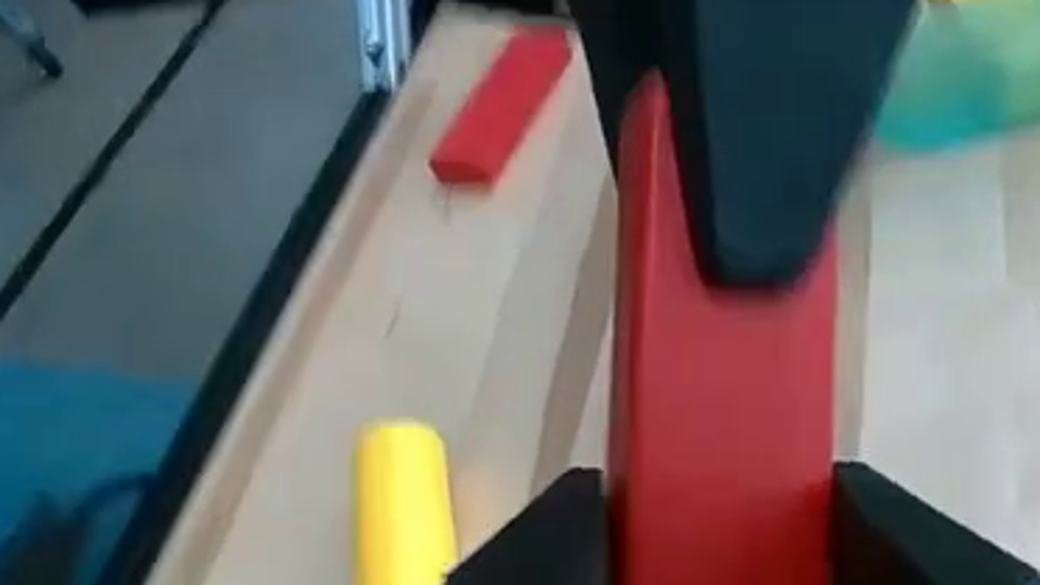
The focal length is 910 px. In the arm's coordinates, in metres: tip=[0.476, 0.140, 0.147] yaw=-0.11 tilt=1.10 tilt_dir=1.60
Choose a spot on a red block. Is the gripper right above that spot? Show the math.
Red block: pixel (725, 351)
Spot straight below the gripper: (701, 508)
Offset right in the image ≈ 0.007 m
Offset up in the image ≈ 0.010 m
Image right, in the arm's axes = (cos(yaw), sin(yaw)) = (cos(-0.11), sin(-0.11)) = (0.994, -0.110)
Image up, in the arm's axes = (-sin(yaw), cos(yaw)) = (0.110, 0.994)
Move = offset right · image right + offset up · image up = 0.007 · (0.994, -0.110) + 0.010 · (0.110, 0.994) = (0.008, 0.009) m
Goal = tip + move = (0.476, 0.140) + (0.008, 0.009) = (0.484, 0.149) m
Length of the move = √(0.008² + 0.009²) = 0.012 m
Lined up (within 0.02 m)? 0.012 < 0.02, so yes
